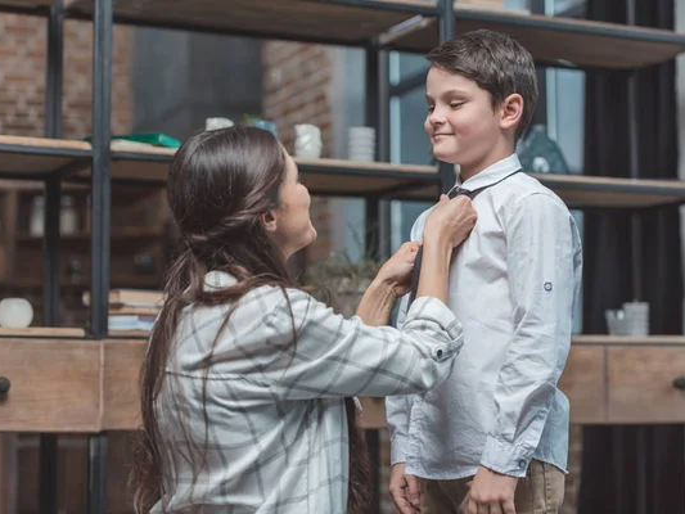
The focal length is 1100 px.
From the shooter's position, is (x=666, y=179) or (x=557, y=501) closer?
(x=557, y=501)

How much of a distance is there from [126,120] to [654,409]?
4.64m

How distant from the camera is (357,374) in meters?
1.44

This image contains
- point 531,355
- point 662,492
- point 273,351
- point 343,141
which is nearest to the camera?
point 273,351

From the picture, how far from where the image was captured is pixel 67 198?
273 inches

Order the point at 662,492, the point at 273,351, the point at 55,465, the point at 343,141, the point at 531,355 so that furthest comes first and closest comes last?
the point at 343,141 → the point at 662,492 → the point at 55,465 → the point at 531,355 → the point at 273,351

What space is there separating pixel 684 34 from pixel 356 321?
7.94 feet

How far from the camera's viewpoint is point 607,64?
3786mm

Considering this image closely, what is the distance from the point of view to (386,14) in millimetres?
3245

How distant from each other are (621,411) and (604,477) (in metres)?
0.75

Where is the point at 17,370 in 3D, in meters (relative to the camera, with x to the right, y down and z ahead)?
(-0.79, 0.28, 2.67)

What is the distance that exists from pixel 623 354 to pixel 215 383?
2048mm

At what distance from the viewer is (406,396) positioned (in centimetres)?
191

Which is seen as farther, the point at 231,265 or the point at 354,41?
the point at 354,41

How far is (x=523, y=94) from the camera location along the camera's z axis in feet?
6.02

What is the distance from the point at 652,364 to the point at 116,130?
4.44 meters

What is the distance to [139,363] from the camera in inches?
110

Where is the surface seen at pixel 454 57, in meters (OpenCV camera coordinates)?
(0.18, -0.33, 1.81)

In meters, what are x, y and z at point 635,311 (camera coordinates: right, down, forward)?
(0.92, 0.17, 3.44)

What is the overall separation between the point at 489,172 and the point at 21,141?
1.45 meters

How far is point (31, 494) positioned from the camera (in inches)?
222

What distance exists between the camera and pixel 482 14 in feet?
10.5

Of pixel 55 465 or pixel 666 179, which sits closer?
pixel 55 465
